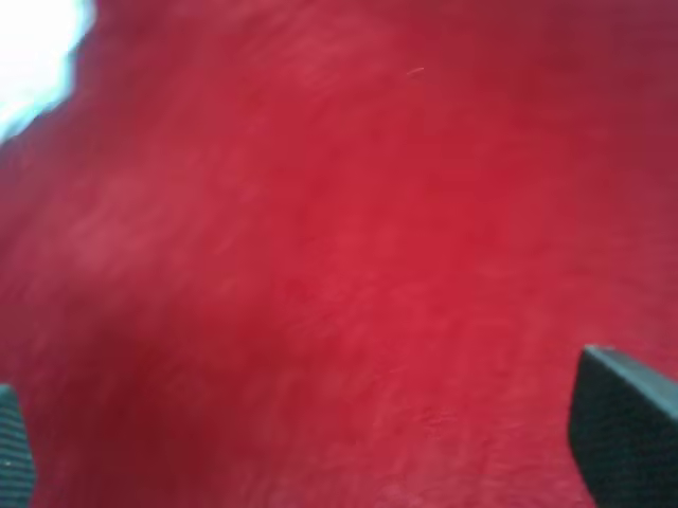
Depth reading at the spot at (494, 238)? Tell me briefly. Looks like 386 mm.
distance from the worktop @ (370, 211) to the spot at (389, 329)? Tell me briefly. About 76 mm apart.
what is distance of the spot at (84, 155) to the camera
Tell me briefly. 411 mm, roughly.
